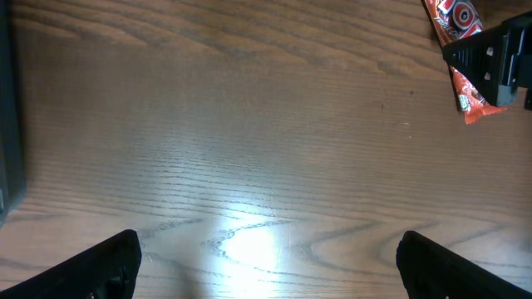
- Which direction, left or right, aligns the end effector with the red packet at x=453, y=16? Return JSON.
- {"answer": "right"}
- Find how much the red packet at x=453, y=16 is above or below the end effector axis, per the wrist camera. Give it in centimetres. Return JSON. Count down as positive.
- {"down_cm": -7.5}
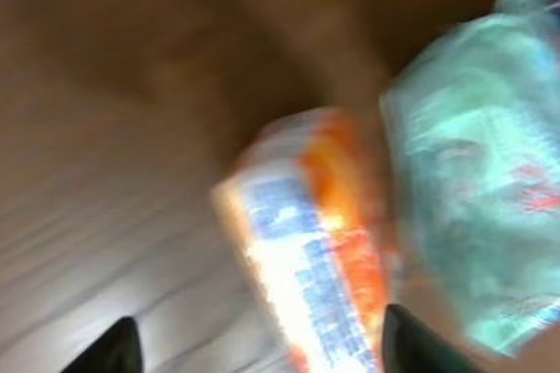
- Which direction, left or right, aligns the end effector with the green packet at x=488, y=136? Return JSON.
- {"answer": "right"}
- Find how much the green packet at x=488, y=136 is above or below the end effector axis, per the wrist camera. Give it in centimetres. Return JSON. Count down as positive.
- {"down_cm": -3.0}
